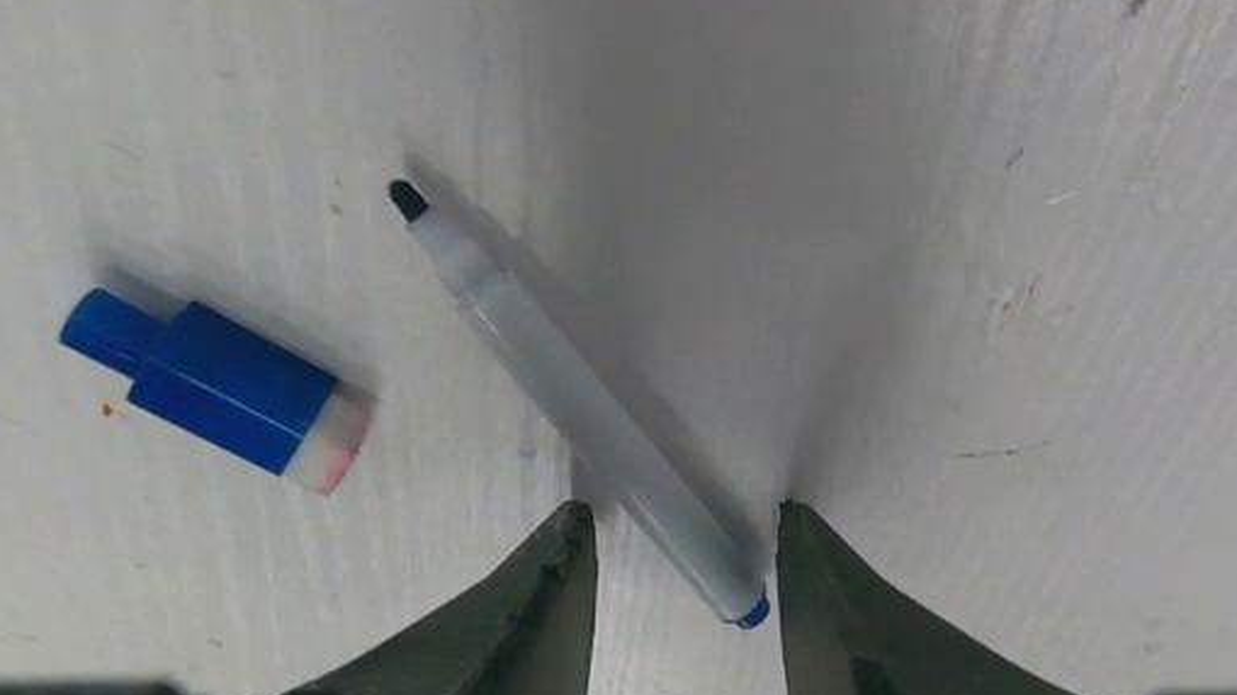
What distance is there between the blue cap @ (105, 326) and the white pen @ (506, 314), in millimeters? Answer in JSON.
Answer:
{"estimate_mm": 54}
What's the actual width across the blue cap @ (105, 326), in millimeters? Answer in JSON.
Answer:
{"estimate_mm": 10}
How far is the white pen @ (506, 314) from where the picture was taken, in millimeters? Answer in JSON.
Answer:
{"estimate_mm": 131}
How far into the scene is the blue cap @ (105, 326), counting from the camera, in millimeters? Answer in JSON.
Answer:
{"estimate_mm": 127}
